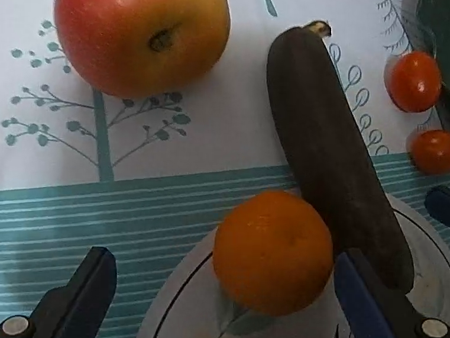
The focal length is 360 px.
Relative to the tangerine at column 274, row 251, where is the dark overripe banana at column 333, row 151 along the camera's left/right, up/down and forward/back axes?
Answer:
Right 0.028 metres, then up 0.034 metres, then forward 0.027 metres
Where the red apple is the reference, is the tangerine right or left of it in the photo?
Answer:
Right
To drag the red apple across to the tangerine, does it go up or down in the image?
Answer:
Down
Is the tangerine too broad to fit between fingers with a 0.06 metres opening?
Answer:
No
